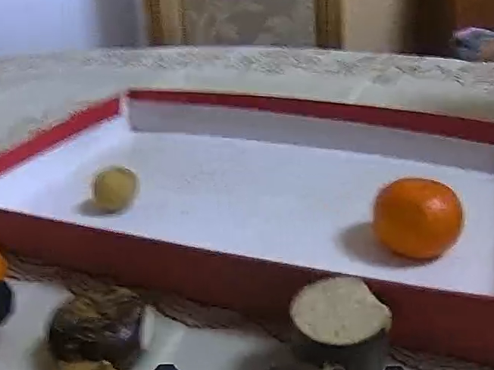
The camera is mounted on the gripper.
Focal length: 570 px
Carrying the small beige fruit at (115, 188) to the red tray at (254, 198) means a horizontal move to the right in the frame.
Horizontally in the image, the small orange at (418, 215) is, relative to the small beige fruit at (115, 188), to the right.
